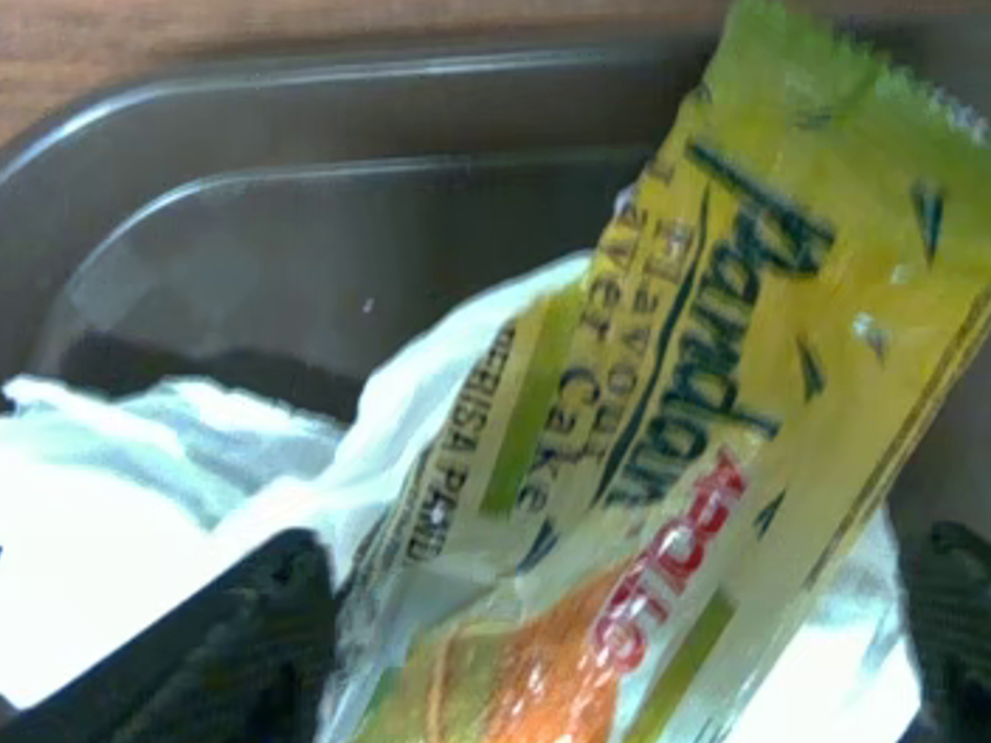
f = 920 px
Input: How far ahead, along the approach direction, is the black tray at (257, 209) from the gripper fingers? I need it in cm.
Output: Approx. 6.4 cm.
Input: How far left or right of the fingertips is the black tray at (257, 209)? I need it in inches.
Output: Something like 2.2 in left.
